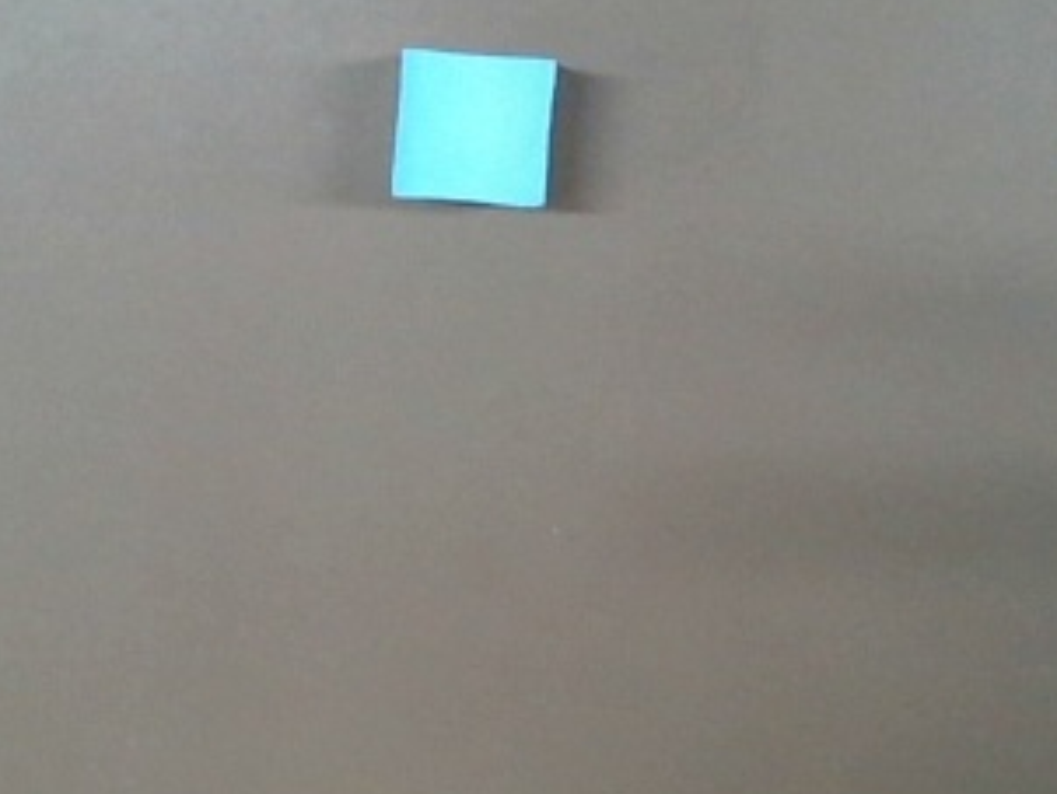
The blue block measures 6.0 cm across.
